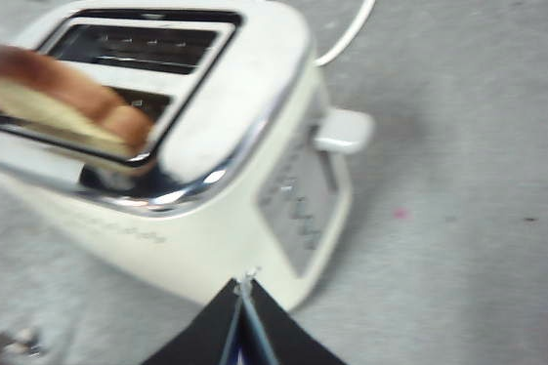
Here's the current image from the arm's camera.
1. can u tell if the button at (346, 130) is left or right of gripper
right
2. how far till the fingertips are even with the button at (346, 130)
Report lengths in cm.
13.7 cm
